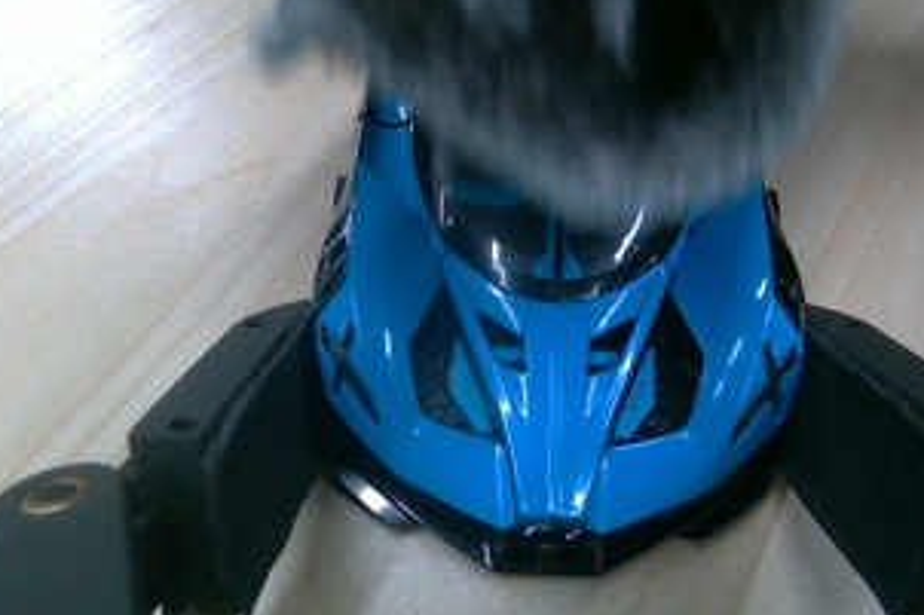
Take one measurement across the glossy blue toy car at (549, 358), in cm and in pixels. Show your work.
True size ~ 5.8 cm
Edges: (315, 301), (782, 416)
Size in pixels = sqrt((782 - 315)**2 + (416 - 301)**2) = 481 px
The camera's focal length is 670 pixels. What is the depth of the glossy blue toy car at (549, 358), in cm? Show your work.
Depth = focal length * true size / size in pixels = 670 * 5.8 / 481 = 8.1 cm
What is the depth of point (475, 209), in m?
0.086
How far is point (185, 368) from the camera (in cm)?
11.2
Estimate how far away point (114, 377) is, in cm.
11.1
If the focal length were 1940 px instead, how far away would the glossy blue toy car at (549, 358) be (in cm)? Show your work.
Depth = focal length * true size / size in pixels = 1940 * 5.8 / 481 = 23.4 cm
